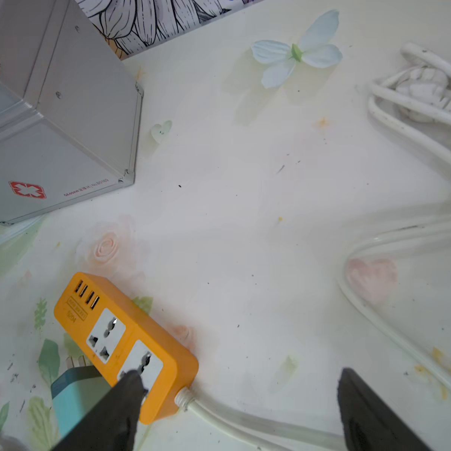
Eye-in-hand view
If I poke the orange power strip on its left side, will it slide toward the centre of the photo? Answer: yes
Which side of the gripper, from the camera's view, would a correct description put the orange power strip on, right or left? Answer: left
